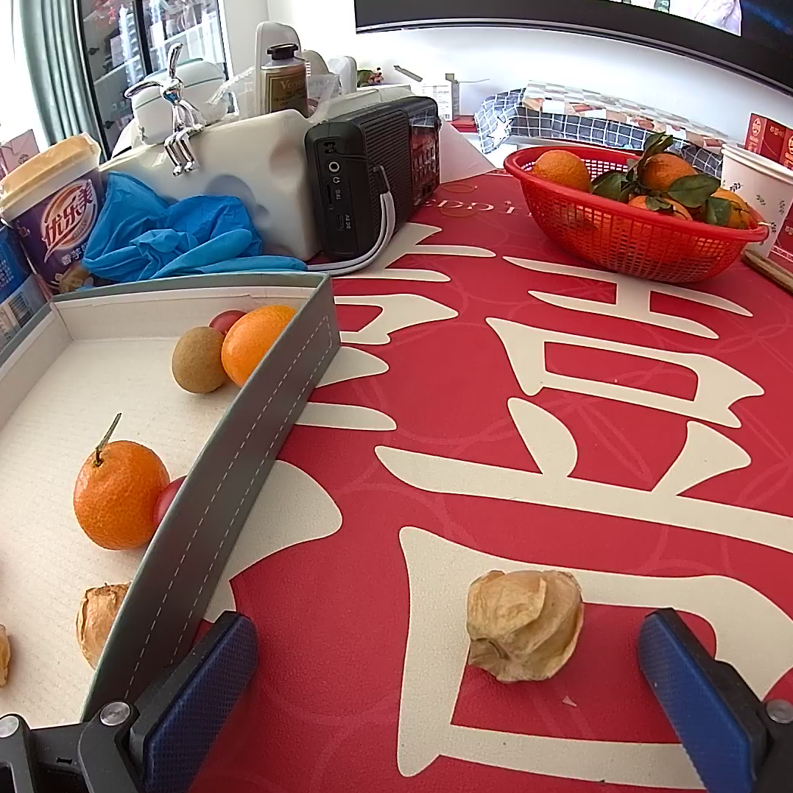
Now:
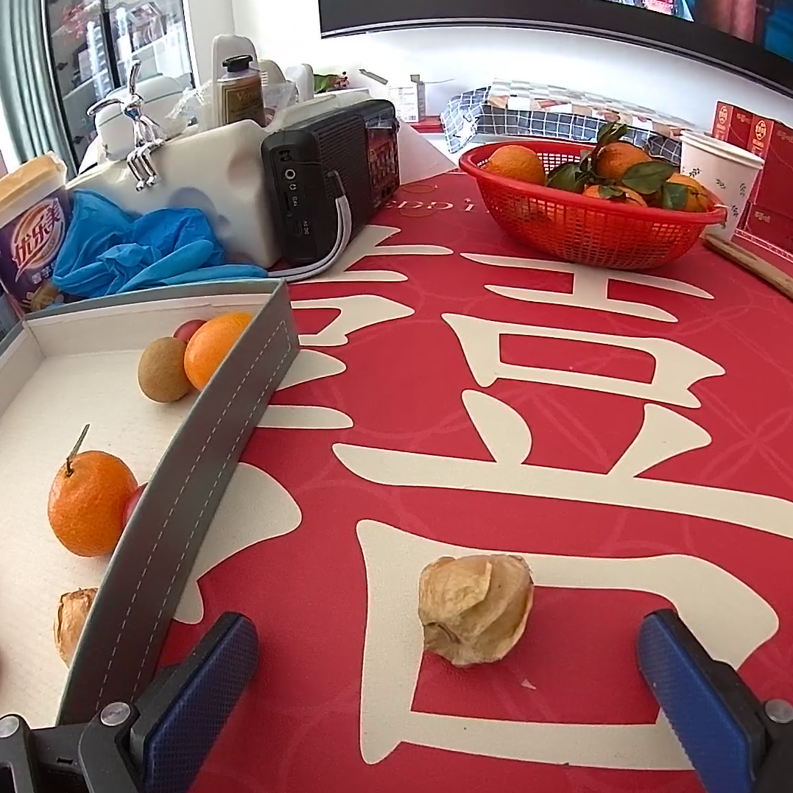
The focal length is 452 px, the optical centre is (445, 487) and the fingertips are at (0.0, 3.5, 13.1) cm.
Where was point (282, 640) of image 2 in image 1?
[318, 647]
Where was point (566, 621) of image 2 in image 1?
[608, 639]
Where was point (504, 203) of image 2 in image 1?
[549, 208]
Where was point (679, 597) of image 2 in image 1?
[716, 618]
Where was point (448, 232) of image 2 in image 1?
[489, 234]
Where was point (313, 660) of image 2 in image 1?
[350, 668]
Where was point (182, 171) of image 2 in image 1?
[221, 157]
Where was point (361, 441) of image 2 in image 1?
[405, 445]
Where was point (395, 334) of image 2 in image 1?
[438, 336]
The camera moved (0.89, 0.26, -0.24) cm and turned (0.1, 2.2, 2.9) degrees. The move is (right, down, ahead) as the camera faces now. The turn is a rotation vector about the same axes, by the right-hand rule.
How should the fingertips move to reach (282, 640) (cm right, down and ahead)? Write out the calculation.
Same point in image 1: (318, 647)
Lens distortion: too large to triangulate
Estimated depth ~ 11.5 cm
Right of the camera ~ -4.5 cm
Down from the camera ~ 4.3 cm
From the fingertips = (right, down, depth) - fingertips = (-4.5, 4.3, 11.5) - (0.0, 3.5, 13.1) = (-4.5, 0.8, -1.6) cm
Would the fingertips close on that exact spot? maybe
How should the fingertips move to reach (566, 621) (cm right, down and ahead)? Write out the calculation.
Same point in image 1: (608, 639)
Lens distortion: too large to triangulate
Estimated depth ~ 11.7 cm
Right of the camera ~ 3.3 cm
Down from the camera ~ 3.7 cm
From the fingertips = (right, down, depth) - fingertips = (3.3, 3.7, 11.7) - (0.0, 3.5, 13.1) = (3.3, 0.2, -1.4) cm
Would the fingertips close on that exact spot? maybe
